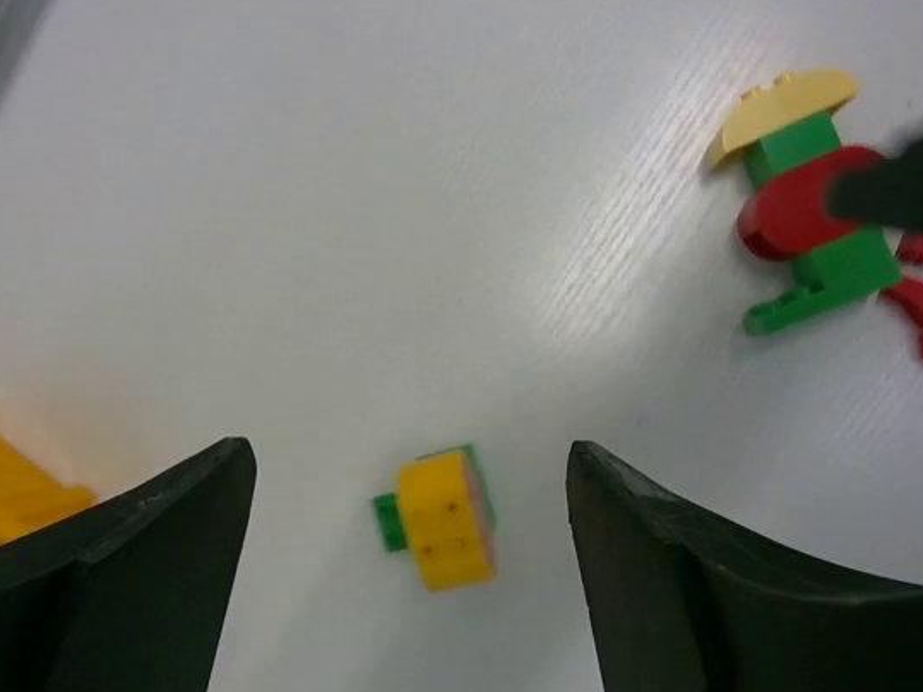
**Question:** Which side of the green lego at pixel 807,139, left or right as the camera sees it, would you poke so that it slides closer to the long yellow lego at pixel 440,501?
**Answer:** Right.

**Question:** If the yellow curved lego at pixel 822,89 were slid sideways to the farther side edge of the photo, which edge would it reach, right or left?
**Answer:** Left.

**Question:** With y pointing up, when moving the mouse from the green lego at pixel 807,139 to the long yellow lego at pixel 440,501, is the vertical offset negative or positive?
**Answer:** Negative.

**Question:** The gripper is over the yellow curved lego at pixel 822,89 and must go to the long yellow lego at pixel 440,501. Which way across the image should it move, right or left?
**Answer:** Left.

